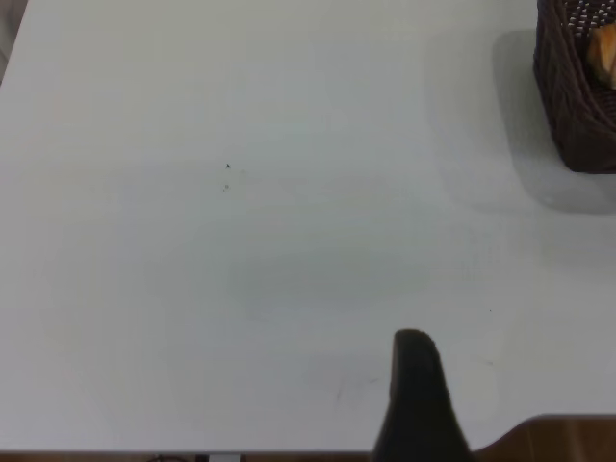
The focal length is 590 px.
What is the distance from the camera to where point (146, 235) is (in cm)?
46.9

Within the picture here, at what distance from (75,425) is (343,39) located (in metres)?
0.401

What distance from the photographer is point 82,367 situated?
1.385ft

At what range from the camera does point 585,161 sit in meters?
0.475

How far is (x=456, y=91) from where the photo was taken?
1.755ft

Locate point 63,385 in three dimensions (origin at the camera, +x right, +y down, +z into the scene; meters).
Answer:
(-0.176, 0.103, 0.417)

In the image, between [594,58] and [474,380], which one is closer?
[474,380]

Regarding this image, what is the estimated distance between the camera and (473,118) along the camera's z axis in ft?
1.712

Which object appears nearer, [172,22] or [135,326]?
[135,326]

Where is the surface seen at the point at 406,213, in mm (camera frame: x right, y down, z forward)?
(75, -20, 480)

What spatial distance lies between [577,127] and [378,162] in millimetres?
153

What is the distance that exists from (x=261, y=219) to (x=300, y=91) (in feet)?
0.442

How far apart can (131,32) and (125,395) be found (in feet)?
1.126

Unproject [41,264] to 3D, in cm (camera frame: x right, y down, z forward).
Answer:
(-21.0, 2.0, 45.8)

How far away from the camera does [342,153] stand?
505mm

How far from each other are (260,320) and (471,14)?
1.196ft

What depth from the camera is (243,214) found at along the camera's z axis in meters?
0.478

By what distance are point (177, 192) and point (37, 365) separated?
0.543 feet

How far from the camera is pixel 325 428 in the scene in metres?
0.403

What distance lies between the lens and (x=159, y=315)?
439 mm
